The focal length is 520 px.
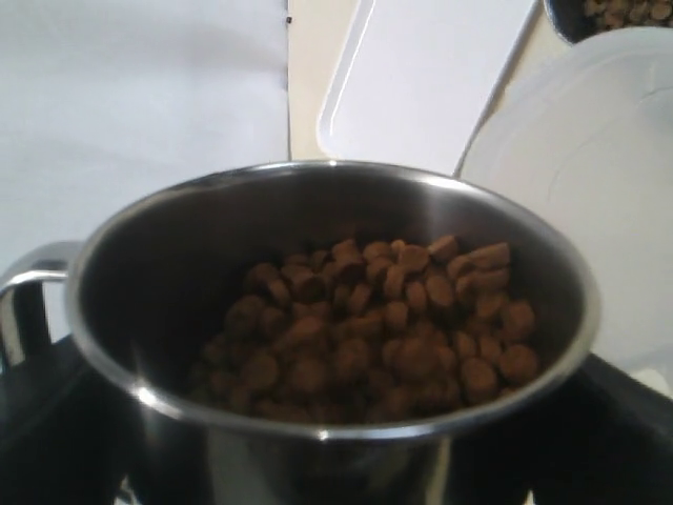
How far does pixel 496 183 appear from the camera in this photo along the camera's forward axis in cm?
16.1

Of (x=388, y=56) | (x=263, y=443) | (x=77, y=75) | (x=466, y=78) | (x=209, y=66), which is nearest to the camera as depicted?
(x=263, y=443)

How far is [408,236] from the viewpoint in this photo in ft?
0.447

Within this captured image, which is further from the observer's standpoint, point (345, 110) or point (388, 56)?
point (345, 110)

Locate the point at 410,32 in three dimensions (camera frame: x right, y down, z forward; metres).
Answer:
(0.062, -0.161, 0.425)

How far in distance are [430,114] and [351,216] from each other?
28.2cm

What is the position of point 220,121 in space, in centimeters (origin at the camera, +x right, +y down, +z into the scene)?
(-12.0, -11.3, 54.6)

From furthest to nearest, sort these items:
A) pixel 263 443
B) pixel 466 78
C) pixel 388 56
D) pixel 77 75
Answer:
pixel 77 75
pixel 388 56
pixel 466 78
pixel 263 443

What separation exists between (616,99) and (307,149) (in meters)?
0.424

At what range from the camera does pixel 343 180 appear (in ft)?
0.449

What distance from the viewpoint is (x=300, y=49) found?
0.581 metres

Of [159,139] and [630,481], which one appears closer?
[630,481]

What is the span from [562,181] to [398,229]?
0.210 ft

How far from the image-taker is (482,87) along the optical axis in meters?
0.358

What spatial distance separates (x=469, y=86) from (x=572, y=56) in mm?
244

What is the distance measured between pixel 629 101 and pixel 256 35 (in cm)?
50.4

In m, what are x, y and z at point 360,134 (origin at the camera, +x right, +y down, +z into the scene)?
(0.024, -0.086, 0.472)

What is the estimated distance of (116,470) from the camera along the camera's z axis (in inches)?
3.29

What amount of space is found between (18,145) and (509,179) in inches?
17.10

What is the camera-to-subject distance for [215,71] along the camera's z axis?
0.552 meters

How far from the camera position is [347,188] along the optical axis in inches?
5.40

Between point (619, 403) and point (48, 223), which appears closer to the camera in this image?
point (619, 403)

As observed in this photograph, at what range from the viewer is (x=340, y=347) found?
0.095 m
